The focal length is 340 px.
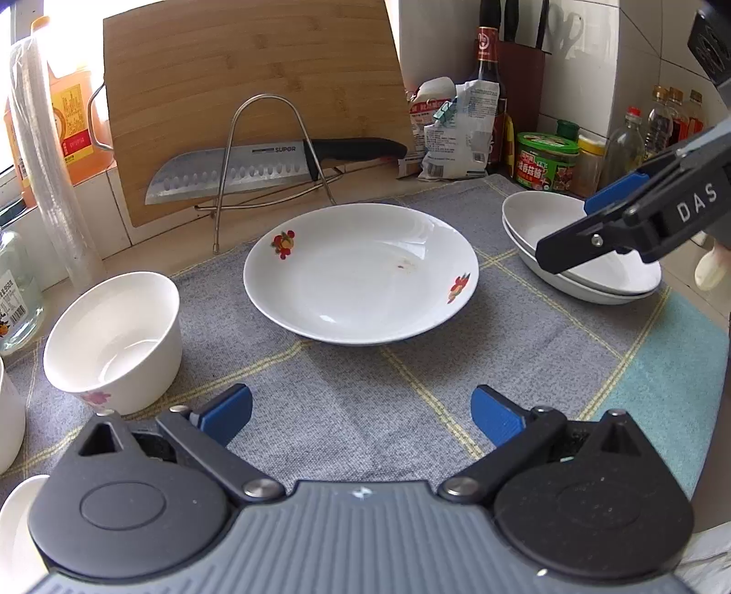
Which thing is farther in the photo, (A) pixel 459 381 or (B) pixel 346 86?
(B) pixel 346 86

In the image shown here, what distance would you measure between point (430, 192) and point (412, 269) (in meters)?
0.184

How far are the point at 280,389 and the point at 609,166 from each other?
0.570 m

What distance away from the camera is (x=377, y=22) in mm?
325

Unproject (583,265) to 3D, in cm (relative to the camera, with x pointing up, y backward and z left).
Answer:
(4.3, -30.0, -23.0)

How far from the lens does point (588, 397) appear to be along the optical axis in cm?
19.0

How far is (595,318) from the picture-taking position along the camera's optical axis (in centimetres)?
24.5

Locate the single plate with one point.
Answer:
(361,274)

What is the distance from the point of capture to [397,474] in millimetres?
165

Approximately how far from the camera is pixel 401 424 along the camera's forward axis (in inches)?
7.38

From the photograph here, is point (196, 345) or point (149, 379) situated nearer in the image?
point (149, 379)

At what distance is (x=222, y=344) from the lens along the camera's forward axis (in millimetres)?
234

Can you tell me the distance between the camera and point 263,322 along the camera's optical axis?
9.90 inches

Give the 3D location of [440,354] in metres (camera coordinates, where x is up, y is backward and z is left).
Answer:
(-0.033, -0.226, -0.053)

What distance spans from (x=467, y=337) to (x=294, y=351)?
0.122 meters

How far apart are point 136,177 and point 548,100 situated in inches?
25.39

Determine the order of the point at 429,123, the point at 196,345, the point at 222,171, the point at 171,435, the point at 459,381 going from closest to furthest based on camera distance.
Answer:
the point at 171,435 < the point at 459,381 < the point at 196,345 < the point at 222,171 < the point at 429,123

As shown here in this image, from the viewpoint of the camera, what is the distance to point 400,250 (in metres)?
0.307
